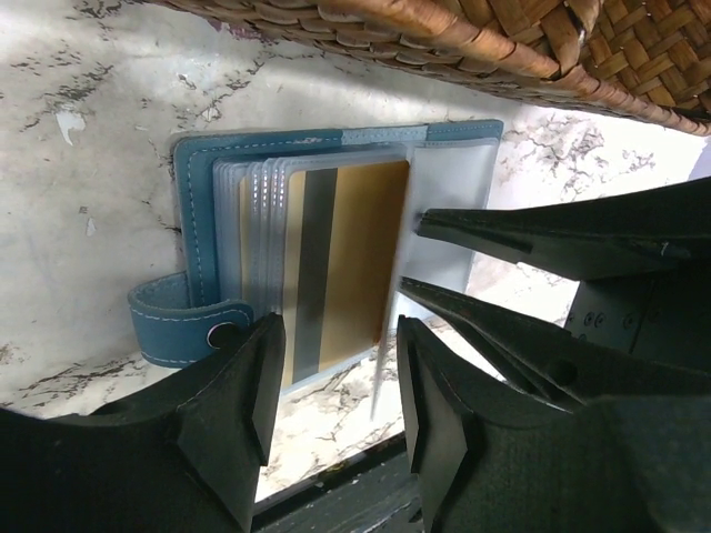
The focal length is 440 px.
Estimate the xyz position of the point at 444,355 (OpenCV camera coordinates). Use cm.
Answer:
(2.1, 2.0, 10.6)

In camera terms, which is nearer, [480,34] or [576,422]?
[576,422]

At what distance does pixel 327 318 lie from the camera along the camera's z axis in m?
0.178

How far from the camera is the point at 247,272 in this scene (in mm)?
139

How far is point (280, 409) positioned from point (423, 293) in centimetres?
8.5

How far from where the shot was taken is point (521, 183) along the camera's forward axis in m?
0.255

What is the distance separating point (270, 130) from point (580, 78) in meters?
0.088

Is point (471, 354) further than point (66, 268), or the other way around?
point (471, 354)

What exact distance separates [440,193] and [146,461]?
0.166m

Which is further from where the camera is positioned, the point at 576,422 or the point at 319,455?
the point at 319,455

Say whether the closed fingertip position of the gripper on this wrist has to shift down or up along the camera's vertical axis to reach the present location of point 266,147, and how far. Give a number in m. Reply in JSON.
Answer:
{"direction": "up", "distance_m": 0.058}

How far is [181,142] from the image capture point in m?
0.119

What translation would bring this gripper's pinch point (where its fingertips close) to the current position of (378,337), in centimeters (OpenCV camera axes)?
(1.6, 1.3, 6.3)

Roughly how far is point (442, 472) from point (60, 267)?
108 millimetres

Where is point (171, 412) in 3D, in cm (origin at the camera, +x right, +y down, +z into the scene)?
(-3.0, 2.3, 6.9)

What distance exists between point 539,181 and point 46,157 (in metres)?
0.251

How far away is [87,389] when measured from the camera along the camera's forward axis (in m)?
0.134

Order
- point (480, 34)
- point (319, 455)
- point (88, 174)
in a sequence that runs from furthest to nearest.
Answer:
point (319, 455)
point (88, 174)
point (480, 34)

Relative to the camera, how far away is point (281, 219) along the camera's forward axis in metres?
0.137

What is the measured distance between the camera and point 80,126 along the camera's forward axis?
0.341ft

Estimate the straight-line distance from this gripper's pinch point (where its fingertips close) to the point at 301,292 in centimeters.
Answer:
2.1

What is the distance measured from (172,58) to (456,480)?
11.6 centimetres

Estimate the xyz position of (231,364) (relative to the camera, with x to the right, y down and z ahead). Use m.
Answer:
(-0.029, 0.021, 0.099)

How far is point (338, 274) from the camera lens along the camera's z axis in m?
0.170

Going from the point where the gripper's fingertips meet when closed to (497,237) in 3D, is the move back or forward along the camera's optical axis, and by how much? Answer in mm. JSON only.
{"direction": "forward", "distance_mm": 27}

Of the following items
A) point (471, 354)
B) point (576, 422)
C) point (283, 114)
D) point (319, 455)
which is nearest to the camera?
point (576, 422)

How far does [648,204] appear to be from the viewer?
0.134m
